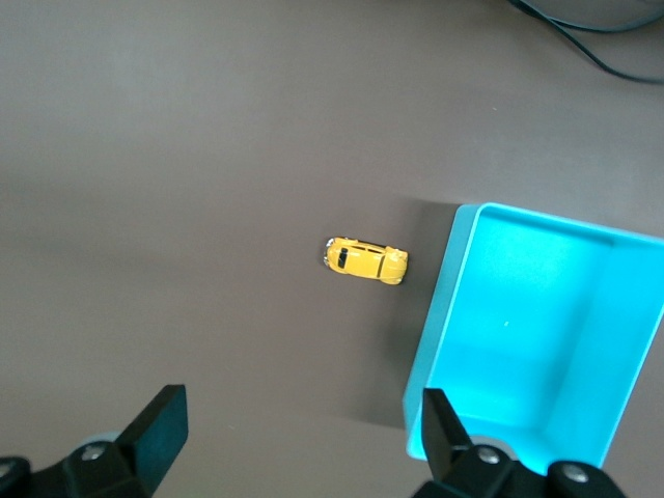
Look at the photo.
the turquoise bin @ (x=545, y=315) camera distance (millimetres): 559
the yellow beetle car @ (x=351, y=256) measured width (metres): 0.04
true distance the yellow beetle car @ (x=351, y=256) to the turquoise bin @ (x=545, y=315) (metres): 0.29
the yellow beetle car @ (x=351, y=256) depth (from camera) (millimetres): 512
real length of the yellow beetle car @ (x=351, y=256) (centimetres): 11
